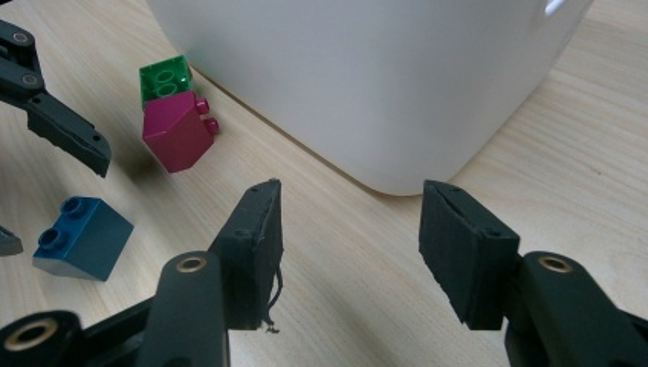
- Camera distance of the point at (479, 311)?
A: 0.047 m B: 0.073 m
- B: 0.073 m
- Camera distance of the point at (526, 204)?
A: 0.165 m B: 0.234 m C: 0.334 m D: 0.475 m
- A: 0.165 m
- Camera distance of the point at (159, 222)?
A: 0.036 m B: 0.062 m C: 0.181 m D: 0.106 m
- C: 0.181 m
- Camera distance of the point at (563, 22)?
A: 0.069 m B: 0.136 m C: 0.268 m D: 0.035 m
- B: 0.136 m
